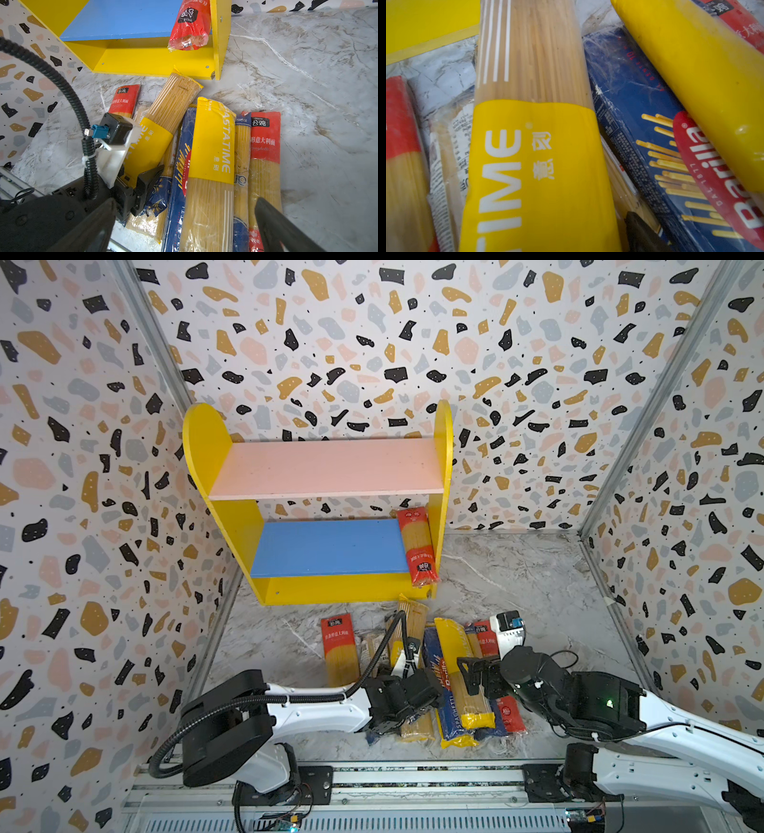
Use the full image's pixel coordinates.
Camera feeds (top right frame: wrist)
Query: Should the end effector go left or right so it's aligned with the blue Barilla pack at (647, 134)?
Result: Right.
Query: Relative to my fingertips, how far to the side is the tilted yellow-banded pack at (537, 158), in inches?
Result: Left by 0.5 in.
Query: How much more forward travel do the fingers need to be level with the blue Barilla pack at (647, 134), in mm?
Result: Around 31 mm.
